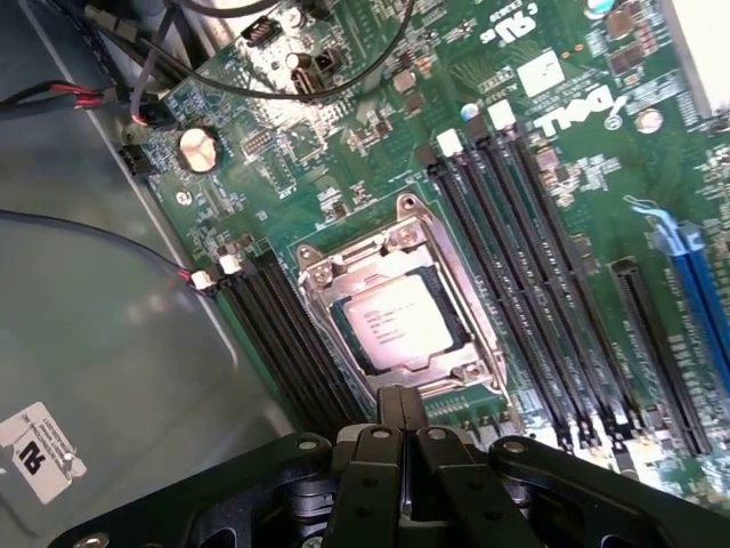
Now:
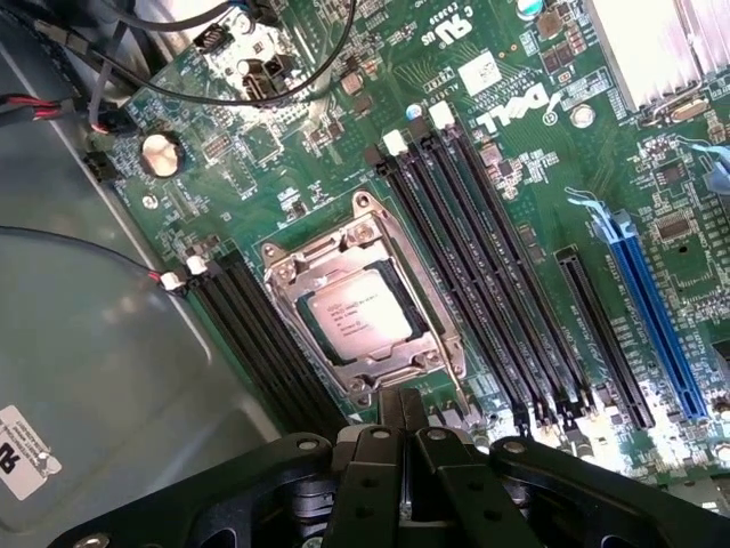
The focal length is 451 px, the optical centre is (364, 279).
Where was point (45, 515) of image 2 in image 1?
[68, 520]
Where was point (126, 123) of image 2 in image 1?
[164, 117]
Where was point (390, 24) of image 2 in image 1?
[448, 20]
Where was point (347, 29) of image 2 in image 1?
[404, 24]
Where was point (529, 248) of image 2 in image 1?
[583, 258]
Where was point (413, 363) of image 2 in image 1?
[451, 375]
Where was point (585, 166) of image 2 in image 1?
[649, 173]
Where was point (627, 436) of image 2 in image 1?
[678, 463]
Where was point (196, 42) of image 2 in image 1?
[243, 35]
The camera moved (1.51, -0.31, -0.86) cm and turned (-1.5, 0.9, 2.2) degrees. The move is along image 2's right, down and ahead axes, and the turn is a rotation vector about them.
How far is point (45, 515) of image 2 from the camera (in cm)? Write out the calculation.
In image 1: (68, 520)
Lens distortion: small
Without the rotation = (68, 520) rotated by (1.5, -0.9, -2.2) degrees = (71, 519)
Disparity in x = 71 - 45 = 26 px
Pixels from centre = 71 - 364 = -293 px
Depth = (focal length * move right - pixels from centre * move ahead) / disparity = (451 * 1.51 - (-293) * (-0.86)) / 26 = (681.01 - 251.98) / 26 = 429.03 / 26 = 16.5 cm
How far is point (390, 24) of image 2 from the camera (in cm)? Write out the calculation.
In image 1: (448, 20)
Lens distortion: small
Without the rotation = (448, 20) rotated by (1.5, -0.9, -2.2) degrees = (432, 2)
Disparity in x = 432 - 390 = 42 px
Pixels from centre = 432 - 364 = 68 px
Depth = (focal length * move right - pixels from centre * move ahead) / disparity = (451 * 1.51 - 68 * (-0.86)) / 42 = (681.01 - (-58.48)) / 42 = 739.49 / 42 = 17.6 cm
